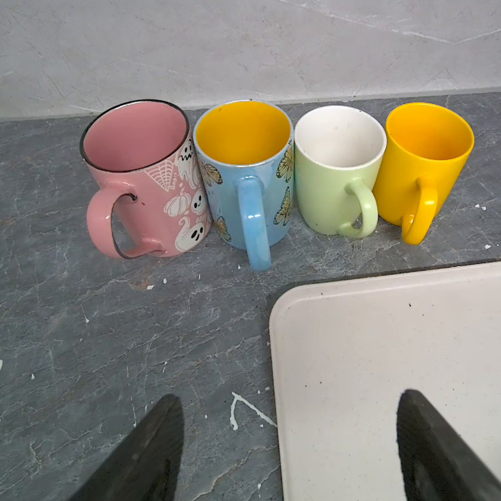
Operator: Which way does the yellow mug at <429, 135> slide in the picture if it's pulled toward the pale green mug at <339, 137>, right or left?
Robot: left
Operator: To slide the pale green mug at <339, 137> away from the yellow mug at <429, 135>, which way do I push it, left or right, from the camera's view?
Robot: left
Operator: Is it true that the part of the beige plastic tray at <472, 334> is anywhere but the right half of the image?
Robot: no
